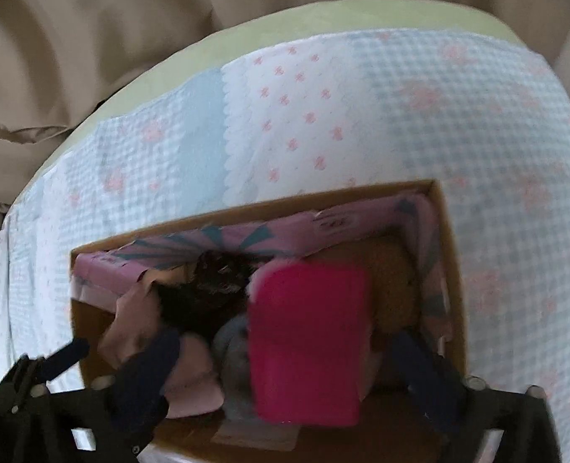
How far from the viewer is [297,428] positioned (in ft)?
0.480

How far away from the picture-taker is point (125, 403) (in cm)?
5.6

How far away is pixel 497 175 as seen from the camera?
0.615ft

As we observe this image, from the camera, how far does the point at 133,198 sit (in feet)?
1.006

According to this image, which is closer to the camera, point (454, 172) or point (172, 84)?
point (454, 172)

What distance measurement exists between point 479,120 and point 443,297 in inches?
8.89

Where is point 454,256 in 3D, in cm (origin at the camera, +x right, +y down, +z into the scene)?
(8.4, 1.1, 10.6)

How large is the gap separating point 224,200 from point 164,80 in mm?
298

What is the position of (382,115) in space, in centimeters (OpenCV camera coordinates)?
(10.1, -12.3, 23.6)

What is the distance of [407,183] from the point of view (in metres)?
0.120

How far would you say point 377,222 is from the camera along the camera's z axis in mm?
170

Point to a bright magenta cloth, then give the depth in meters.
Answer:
(306,347), 0.131 meters

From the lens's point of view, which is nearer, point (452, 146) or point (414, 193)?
point (414, 193)

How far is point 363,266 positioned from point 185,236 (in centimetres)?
14.2

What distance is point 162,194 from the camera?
29.1 centimetres

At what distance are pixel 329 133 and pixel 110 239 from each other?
0.226m

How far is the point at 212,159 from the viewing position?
281mm

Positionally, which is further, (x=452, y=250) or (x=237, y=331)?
(x=237, y=331)
